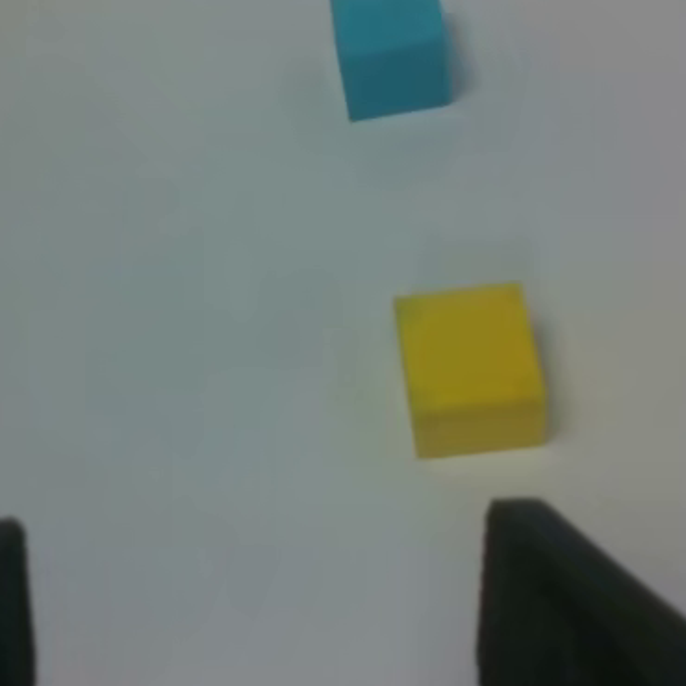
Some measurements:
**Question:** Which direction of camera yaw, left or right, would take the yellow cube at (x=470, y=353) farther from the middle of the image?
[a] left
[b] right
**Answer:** a

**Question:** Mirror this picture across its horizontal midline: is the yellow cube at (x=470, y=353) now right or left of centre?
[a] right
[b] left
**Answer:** a

